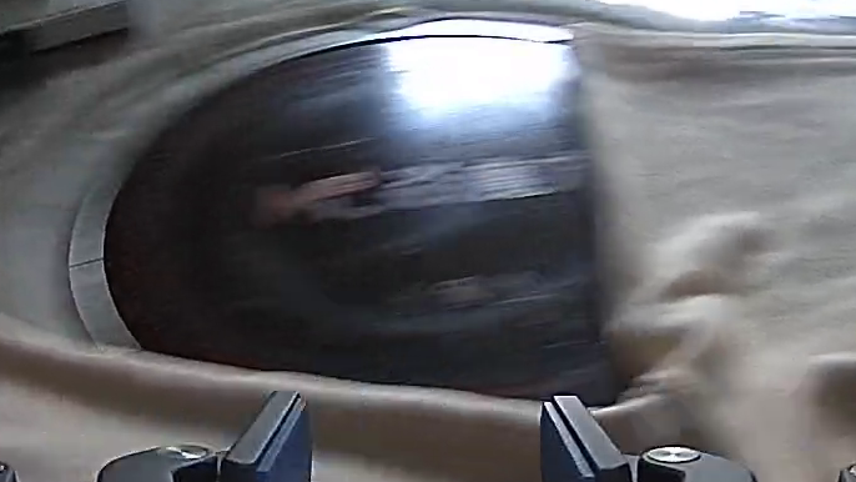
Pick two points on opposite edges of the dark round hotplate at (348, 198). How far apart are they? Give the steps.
Actual size ≈ 15.5 cm
Opposite edges: (122, 183), (592, 215)
Size in the image = √((592 − 122)² + (215 − 183)²) = 471 px
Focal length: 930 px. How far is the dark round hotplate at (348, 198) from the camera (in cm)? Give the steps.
Distance from the camera = focal length × actual size / size in the image = 930 × 15.5 / 471 = 30.6 cm
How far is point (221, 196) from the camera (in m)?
0.294
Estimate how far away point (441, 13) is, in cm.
40.5
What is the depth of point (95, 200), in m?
0.294
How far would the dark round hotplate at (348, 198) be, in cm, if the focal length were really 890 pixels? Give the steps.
Distance from the camera = focal length × actual size / size in the image = 890 × 15.5 / 471 = 29.3 cm
